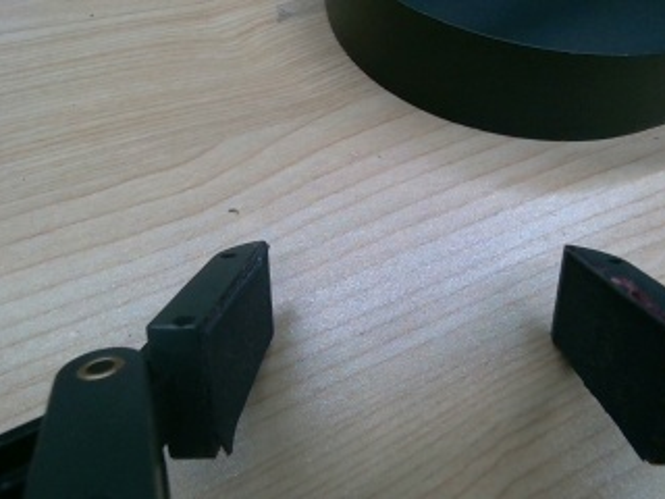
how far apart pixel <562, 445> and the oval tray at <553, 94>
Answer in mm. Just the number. 88
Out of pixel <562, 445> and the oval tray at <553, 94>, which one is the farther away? oval tray at <553, 94>
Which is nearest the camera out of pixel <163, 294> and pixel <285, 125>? pixel <163, 294>
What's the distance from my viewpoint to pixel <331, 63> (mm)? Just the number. 153
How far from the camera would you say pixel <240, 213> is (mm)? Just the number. 126
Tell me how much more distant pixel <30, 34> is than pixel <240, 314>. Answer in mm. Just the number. 93
